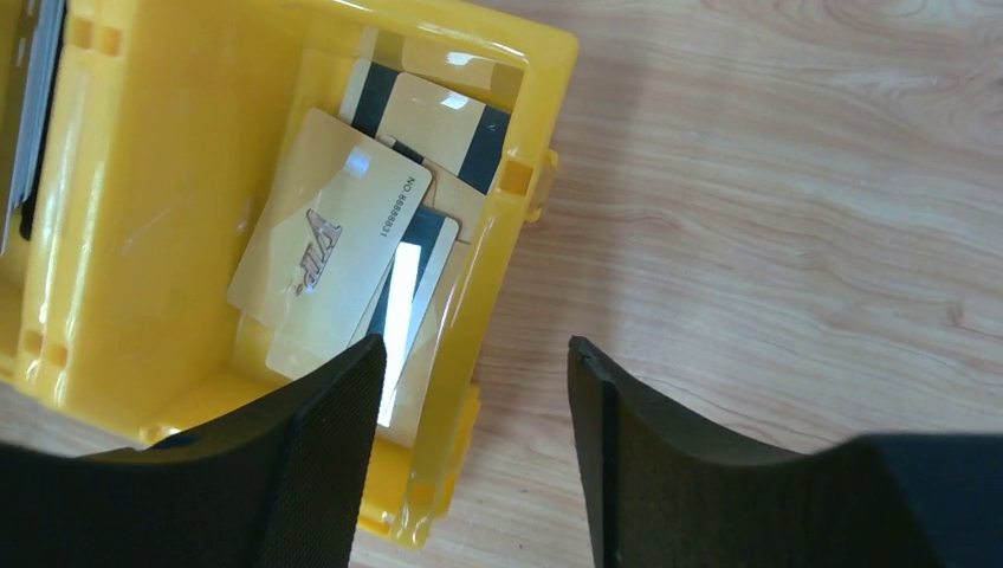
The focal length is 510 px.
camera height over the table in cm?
19.9cm
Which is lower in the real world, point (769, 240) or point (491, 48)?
point (769, 240)
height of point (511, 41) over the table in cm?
7.6cm
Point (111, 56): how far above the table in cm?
7.7cm
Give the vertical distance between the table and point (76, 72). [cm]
7.7cm
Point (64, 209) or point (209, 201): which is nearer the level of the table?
point (209, 201)
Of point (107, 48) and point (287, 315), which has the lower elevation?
point (287, 315)
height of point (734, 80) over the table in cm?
0.0cm
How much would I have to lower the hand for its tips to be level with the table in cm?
5.7cm
